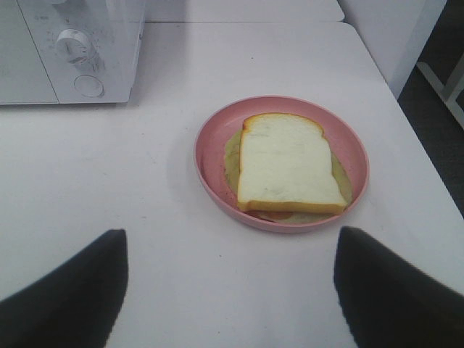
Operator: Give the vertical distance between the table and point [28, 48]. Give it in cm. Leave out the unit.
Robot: 10.4
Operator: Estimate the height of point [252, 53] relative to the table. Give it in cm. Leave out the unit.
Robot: 0.0
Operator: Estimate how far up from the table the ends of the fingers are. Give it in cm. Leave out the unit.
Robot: 24.3
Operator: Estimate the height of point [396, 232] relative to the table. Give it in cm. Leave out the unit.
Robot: 0.0
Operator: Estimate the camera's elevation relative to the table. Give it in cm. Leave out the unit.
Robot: 35.4
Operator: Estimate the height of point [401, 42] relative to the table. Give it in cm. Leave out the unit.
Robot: 6.5
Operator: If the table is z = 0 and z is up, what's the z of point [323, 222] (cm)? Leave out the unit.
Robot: 3.4
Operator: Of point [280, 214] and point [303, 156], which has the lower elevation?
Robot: point [280, 214]
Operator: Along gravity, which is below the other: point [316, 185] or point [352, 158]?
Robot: point [352, 158]
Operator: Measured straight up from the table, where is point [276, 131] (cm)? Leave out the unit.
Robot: 5.2
